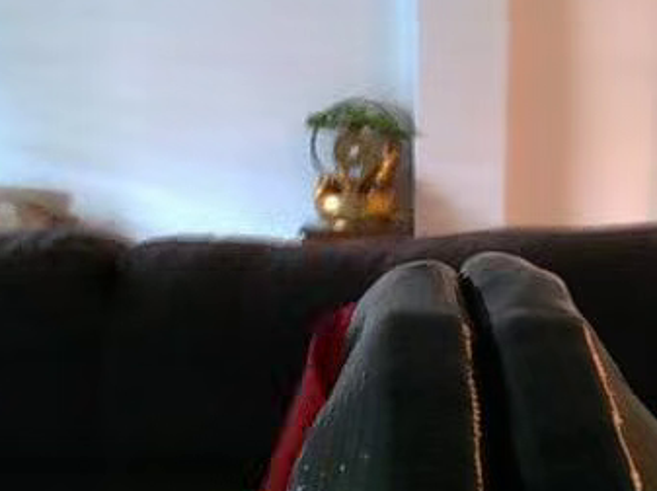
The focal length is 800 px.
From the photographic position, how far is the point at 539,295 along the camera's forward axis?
80 millimetres

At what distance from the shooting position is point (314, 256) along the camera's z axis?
30.04 inches

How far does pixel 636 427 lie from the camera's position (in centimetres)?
6.3

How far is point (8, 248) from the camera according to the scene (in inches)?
31.47

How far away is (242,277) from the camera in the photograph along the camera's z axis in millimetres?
750

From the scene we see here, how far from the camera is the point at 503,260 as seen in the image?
0.095 metres

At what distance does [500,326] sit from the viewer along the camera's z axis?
74 mm

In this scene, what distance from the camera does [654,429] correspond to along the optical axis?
0.210 ft
